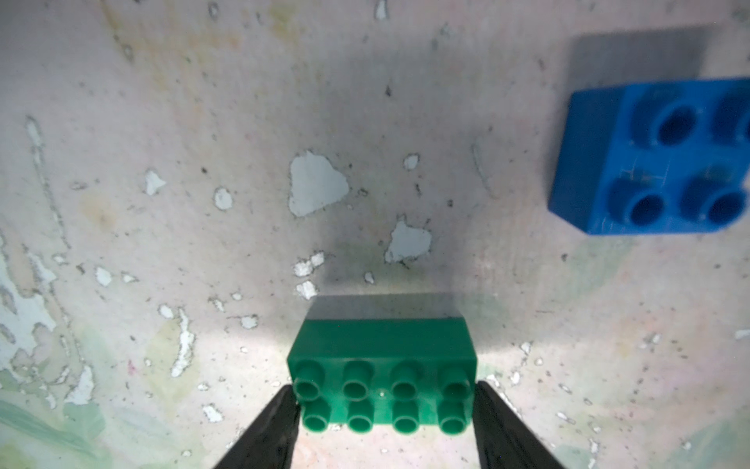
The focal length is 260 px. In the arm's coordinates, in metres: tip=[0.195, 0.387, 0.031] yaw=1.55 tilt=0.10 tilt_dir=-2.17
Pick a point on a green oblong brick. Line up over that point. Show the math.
Green oblong brick: pixel (381, 357)
Spot straight below the gripper: (380, 392)
Gap right in the image: about 0.001 m
Gap up in the image: about 0.018 m
Image right, in the arm's axes = (cos(yaw), sin(yaw)) = (cos(1.55), sin(1.55)) = (0.021, 1.000)
Image up, in the arm's axes = (-sin(yaw), cos(yaw)) = (-1.000, 0.021)
Move = gap right * image right + gap up * image up = 0.001 * (0.021, 1.000) + 0.018 * (-1.000, 0.021) = (-0.018, 0.001) m
Goal = tip + move = (0.195, 0.387) + (-0.018, 0.001) = (0.177, 0.388) m
Length of the move = sqrt((-0.018)^2 + 0.001^2) = 0.018 m
Lined up already (within 0.02 m)? 0.018 < 0.02, so yes
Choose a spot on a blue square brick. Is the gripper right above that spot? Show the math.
Blue square brick: pixel (657, 158)
Spot straight below the gripper: (380, 392)
Gap right in the image: about 0.064 m
Gap up in the image: about 0.076 m
Image right, in the arm's axes = (cos(yaw), sin(yaw)) = (cos(1.55), sin(1.55)) = (0.021, 1.000)
Image up, in the arm's axes = (-sin(yaw), cos(yaw)) = (-1.000, 0.021)
Move = gap right * image right + gap up * image up = 0.064 * (0.021, 1.000) + 0.076 * (-1.000, 0.021) = (-0.075, 0.066) m
Goal = tip + move = (0.195, 0.387) + (-0.075, 0.066) = (0.120, 0.453) m
Length of the move = sqrt((-0.075)^2 + 0.066^2) = 0.100 m
Lined up (within 0.02 m)? 0.100 >= 0.02, so no
